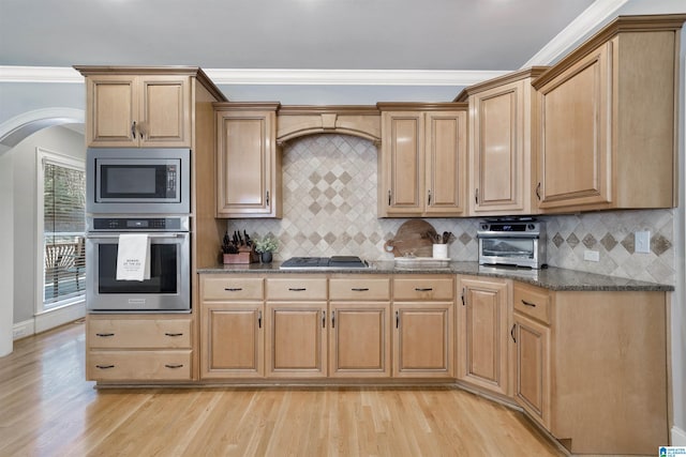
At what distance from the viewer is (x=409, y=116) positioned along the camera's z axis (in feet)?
10.2

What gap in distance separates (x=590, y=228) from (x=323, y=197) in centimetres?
216

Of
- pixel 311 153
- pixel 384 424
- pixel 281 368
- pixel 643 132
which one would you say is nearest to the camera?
pixel 643 132

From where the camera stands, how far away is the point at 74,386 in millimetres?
2822

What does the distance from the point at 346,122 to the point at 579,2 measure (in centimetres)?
183

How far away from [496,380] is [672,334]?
104 cm

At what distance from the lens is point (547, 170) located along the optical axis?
2488mm

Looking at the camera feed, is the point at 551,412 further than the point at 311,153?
No

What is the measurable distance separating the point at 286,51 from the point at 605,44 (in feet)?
7.42

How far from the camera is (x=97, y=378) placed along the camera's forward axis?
8.91ft

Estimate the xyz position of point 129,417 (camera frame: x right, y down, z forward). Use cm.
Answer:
(-139, 124, 237)

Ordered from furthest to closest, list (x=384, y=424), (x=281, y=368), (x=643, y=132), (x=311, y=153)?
(x=311, y=153) → (x=281, y=368) → (x=384, y=424) → (x=643, y=132)

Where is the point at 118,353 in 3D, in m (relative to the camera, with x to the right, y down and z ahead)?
(-1.67, 0.94, 2.71)

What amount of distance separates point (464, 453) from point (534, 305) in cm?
94

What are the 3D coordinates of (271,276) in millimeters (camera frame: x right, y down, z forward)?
(-546, 370, 2789)

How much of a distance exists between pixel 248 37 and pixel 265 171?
41.4 inches

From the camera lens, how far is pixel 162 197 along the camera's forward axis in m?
2.72

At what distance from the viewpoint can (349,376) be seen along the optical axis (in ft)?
9.10

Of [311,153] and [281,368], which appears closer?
[281,368]

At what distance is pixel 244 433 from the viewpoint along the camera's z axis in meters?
2.20

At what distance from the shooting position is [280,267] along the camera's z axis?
9.47 ft

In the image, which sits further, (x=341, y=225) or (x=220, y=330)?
(x=341, y=225)

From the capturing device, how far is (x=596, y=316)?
1987mm
